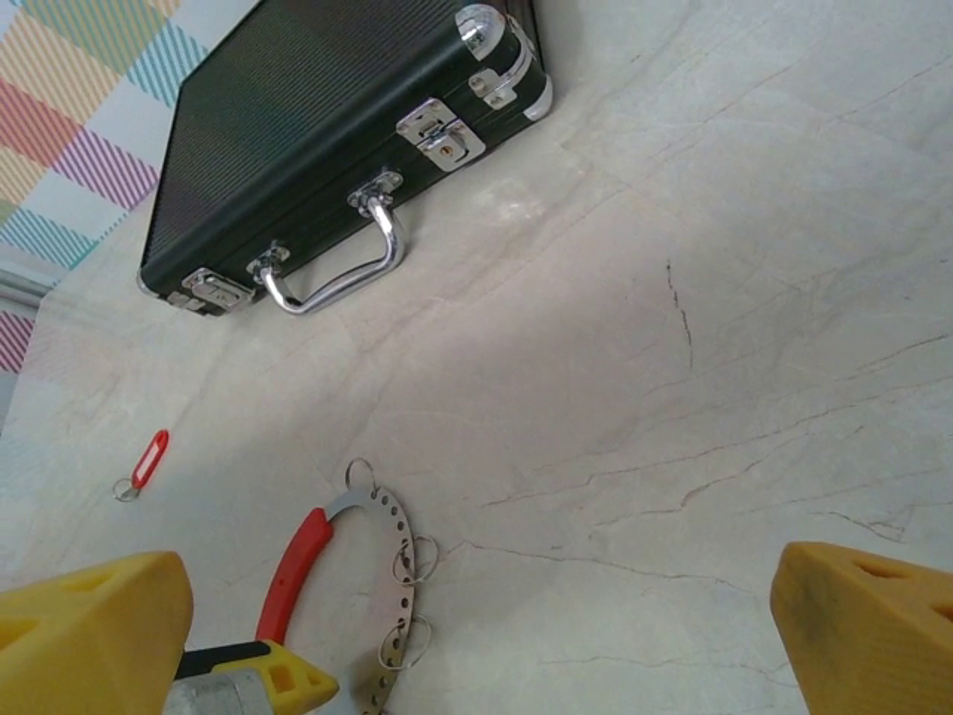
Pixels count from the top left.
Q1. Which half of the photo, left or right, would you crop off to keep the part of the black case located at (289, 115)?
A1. right

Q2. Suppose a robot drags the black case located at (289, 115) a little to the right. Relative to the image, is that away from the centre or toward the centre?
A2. toward the centre

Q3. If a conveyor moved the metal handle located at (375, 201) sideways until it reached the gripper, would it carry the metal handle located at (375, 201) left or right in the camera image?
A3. right

